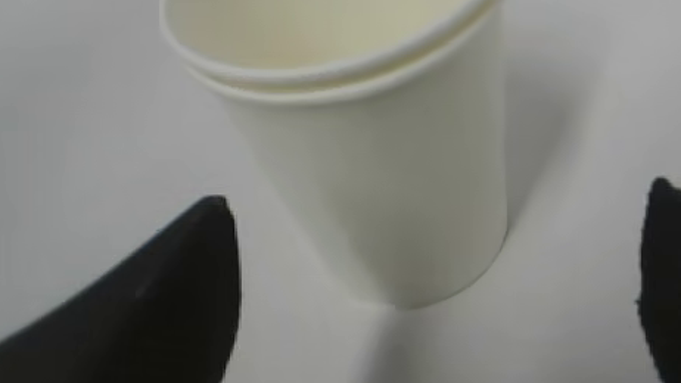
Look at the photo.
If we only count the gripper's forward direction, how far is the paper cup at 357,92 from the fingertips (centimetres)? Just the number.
1.8

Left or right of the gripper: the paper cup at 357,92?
left

